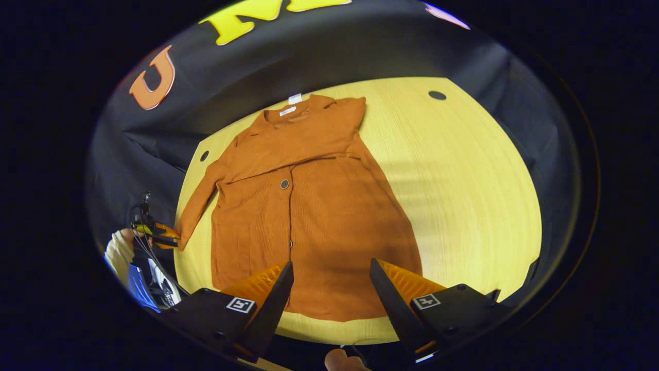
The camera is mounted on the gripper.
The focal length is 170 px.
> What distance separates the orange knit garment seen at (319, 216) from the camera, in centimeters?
27.9 centimeters
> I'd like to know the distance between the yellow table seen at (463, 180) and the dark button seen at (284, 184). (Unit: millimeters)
346 millimeters
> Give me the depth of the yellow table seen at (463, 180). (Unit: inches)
9.2 inches
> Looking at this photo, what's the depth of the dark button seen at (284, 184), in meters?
0.319 meters
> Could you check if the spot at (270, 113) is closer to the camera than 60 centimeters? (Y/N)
Y
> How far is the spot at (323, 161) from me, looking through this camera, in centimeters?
32.5 centimeters
